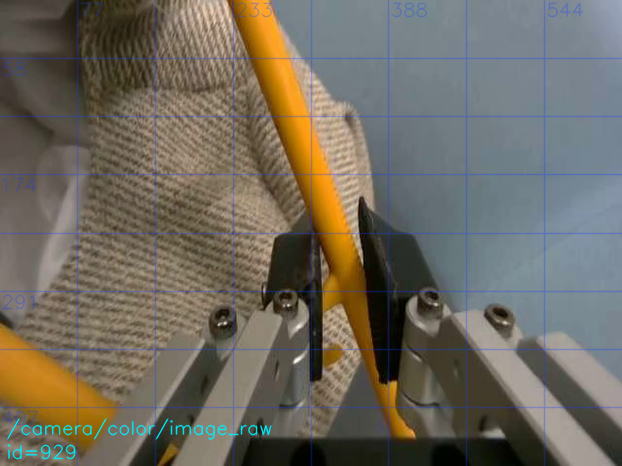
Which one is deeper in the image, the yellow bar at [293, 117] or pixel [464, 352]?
yellow bar at [293, 117]

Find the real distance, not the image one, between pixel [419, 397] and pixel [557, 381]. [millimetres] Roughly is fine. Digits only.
35

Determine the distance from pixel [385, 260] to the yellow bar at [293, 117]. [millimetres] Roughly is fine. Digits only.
48

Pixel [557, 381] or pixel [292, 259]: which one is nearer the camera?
pixel [557, 381]

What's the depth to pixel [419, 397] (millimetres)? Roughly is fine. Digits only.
92

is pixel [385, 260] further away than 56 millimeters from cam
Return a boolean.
true

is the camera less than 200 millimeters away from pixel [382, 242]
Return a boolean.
true

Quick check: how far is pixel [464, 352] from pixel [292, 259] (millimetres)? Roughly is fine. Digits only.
57

